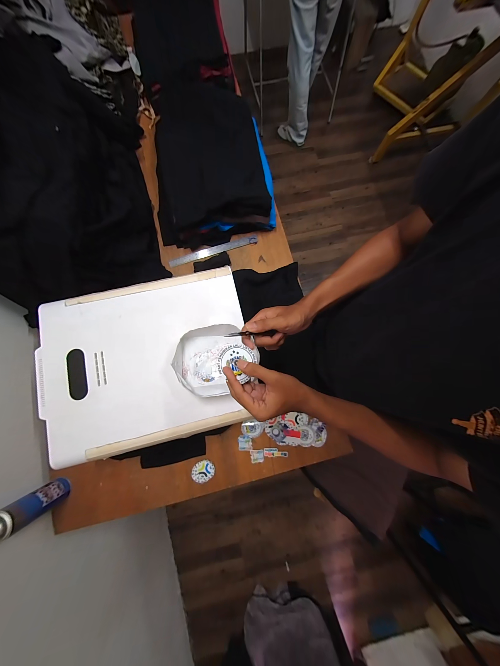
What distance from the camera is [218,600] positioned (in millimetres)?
1259

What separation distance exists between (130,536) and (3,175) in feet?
5.787

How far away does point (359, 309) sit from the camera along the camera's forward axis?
39.5 cm

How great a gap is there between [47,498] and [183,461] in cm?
35.4

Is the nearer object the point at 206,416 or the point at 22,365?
the point at 206,416

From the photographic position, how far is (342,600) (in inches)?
49.31

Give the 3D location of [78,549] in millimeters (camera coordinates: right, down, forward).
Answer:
(-908, 1146, 1139)

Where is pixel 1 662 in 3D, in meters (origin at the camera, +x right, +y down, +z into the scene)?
(-0.891, 1.182, 0.772)

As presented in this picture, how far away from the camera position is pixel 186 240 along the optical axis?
746mm

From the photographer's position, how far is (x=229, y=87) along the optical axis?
82.0 cm

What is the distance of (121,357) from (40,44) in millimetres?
850

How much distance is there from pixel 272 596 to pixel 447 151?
1976 mm

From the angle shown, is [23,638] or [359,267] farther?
[23,638]

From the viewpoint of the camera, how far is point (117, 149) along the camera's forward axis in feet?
2.400

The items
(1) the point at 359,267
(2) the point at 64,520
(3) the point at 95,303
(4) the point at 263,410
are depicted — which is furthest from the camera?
(2) the point at 64,520

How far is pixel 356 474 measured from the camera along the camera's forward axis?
855 millimetres

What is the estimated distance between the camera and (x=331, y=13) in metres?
1.259

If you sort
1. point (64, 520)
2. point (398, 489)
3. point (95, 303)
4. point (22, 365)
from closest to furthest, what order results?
1. point (95, 303)
2. point (64, 520)
3. point (22, 365)
4. point (398, 489)

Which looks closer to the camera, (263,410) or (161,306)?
(263,410)

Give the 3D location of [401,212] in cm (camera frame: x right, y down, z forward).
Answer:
(117.8, -93.9, 167.3)

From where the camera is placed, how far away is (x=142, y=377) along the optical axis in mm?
531

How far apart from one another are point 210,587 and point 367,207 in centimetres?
278.9

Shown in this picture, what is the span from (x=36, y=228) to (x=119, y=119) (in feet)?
1.942
